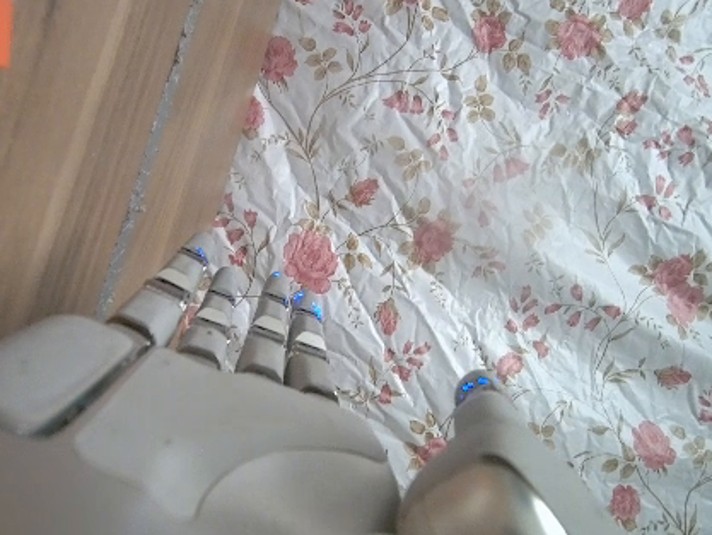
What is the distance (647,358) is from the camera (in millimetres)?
615

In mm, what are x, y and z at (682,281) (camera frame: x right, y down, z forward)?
(454, 21, 632)

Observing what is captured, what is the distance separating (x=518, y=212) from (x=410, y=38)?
269 mm

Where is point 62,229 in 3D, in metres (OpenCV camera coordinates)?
(-0.144, -0.017, 0.167)

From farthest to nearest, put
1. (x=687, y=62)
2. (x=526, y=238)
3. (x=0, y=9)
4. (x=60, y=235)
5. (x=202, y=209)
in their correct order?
(x=687, y=62), (x=526, y=238), (x=202, y=209), (x=60, y=235), (x=0, y=9)

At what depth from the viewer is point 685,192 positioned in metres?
0.625

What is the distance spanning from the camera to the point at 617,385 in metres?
0.612

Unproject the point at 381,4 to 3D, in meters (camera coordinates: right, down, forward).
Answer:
(0.029, -0.335, 0.558)

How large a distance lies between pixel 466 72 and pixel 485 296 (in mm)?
290

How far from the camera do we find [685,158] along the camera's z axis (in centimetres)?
62.1

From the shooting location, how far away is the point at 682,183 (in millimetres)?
624

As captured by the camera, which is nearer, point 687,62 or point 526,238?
point 526,238

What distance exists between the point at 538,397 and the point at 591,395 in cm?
8.1

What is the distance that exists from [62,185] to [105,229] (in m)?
0.054

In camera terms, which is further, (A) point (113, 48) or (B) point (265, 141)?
(B) point (265, 141)

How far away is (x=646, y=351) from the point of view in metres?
0.613

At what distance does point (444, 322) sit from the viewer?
1.839ft

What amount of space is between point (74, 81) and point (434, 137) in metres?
0.476

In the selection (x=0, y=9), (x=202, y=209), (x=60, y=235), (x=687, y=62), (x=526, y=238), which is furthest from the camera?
(x=687, y=62)

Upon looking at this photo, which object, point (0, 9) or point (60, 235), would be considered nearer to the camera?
point (0, 9)

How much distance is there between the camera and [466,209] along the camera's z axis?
56.5 cm

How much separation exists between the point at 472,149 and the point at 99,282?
19.78 inches

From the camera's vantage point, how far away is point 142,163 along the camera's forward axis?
23.8 centimetres
